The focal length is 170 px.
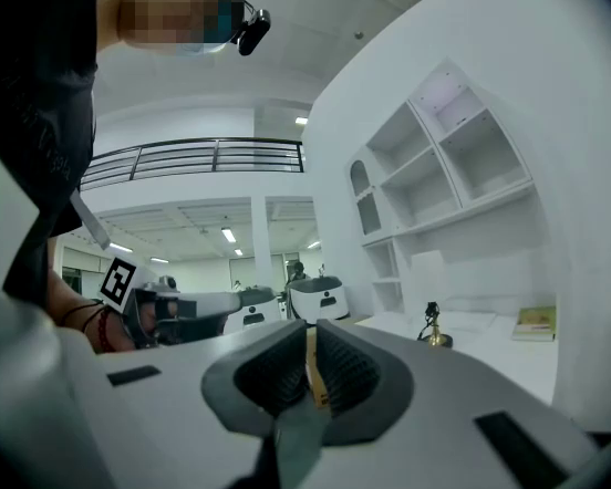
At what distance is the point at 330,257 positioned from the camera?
2.151m

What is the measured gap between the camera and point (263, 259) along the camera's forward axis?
220.7cm

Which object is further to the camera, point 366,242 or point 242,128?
point 242,128

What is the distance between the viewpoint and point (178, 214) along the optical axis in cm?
274.3

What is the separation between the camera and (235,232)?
12.833 ft

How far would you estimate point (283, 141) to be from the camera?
2.954m

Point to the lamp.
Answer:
[431, 326]

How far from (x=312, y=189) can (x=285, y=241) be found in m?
1.995

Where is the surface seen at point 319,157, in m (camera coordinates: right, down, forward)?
(0.196, -1.236, 2.199)

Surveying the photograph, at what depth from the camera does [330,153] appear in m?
1.882

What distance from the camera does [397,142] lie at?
0.931m

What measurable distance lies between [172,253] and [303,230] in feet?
13.688

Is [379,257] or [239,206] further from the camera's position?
[239,206]

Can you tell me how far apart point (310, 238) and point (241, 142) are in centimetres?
274.8

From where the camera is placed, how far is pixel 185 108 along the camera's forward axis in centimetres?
267.3

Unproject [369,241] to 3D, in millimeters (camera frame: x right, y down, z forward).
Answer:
(414, -16, 1048)

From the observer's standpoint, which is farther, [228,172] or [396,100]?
[228,172]

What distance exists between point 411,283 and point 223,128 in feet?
13.200
